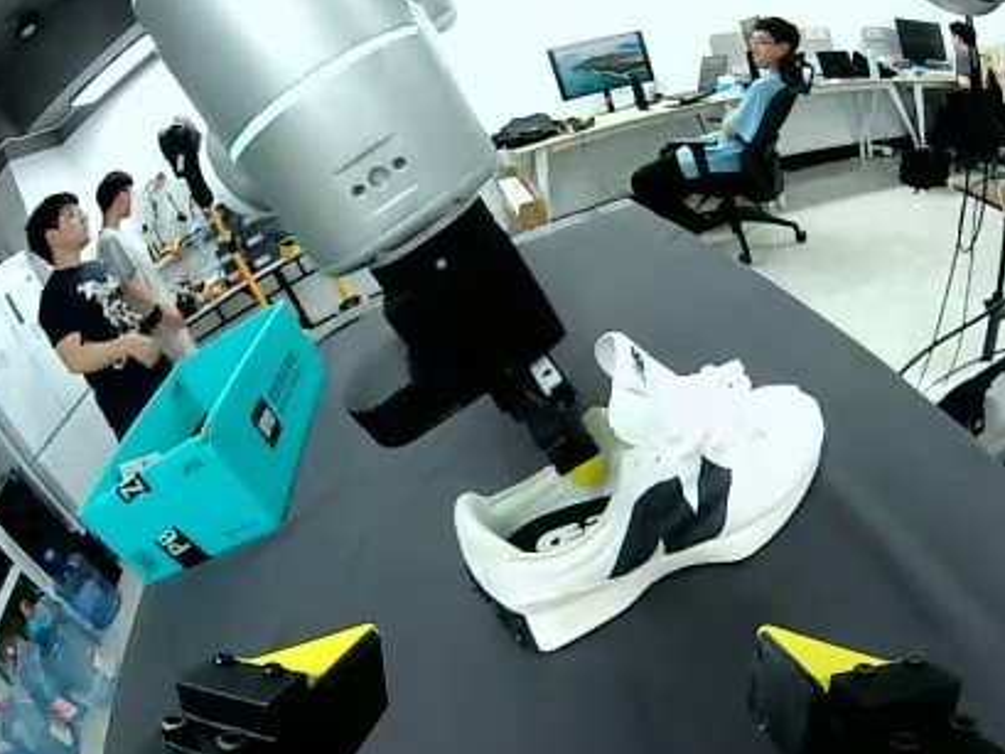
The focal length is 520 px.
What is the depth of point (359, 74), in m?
0.138
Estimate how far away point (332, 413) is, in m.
0.719
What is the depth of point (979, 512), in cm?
30.6
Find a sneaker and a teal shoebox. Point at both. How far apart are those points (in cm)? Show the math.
Sneaker: pixel (713, 458), depth ≈ 34.1 cm
Teal shoebox: pixel (217, 438), depth ≈ 47.8 cm
Difference in the image plane ≈ 48.7 cm
Depth difference = 47.8 − 34.1 = 13.7 cm
Distance = √(difference in the image plane² + depth difference²) = √(48.7² + 13.7²) = 50.6 cm
